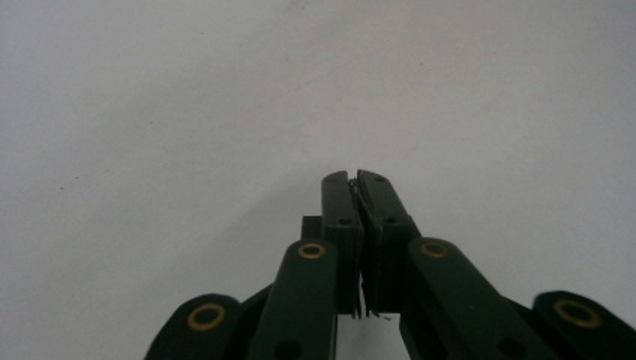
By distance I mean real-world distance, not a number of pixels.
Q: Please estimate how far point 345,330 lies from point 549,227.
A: approximately 8.9 centimetres
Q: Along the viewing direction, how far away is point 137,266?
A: approximately 10.8 centimetres
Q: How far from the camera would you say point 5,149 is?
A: approximately 12.0 centimetres
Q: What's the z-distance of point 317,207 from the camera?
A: approximately 12.0 centimetres
